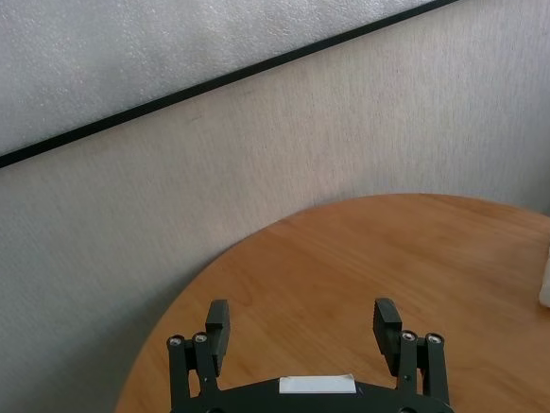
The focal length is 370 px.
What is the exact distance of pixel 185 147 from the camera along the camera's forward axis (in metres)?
0.480

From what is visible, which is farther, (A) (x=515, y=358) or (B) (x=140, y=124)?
(B) (x=140, y=124)

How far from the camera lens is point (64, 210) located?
0.448 m

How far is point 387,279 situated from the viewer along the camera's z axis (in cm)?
45.2

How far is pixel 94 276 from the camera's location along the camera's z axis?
50.3 centimetres

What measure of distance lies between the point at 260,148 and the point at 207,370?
0.421m

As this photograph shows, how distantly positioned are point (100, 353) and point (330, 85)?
52.7 cm

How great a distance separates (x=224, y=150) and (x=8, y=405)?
48.0 cm

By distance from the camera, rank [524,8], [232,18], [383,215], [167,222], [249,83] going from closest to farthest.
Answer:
[232,18] → [249,83] → [167,222] → [383,215] → [524,8]

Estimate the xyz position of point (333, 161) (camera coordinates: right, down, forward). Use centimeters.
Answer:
(9.3, -7.3, 59.3)

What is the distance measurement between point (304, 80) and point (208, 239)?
0.878 feet

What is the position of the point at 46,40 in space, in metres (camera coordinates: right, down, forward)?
(-0.216, -0.158, 0.350)

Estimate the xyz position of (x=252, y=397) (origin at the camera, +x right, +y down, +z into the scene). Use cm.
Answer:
(-0.7, 5.7, 11.0)

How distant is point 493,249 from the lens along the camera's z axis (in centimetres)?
44.9

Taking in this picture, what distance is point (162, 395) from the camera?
0.396 meters

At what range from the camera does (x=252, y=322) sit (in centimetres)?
44.7

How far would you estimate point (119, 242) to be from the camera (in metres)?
0.497

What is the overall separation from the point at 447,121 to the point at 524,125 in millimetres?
239

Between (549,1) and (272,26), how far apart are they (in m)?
0.547

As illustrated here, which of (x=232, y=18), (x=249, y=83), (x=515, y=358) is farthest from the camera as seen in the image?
(x=249, y=83)

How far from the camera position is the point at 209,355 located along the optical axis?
0.135m

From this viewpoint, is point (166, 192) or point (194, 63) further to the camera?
point (166, 192)

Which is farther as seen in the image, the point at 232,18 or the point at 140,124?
the point at 140,124
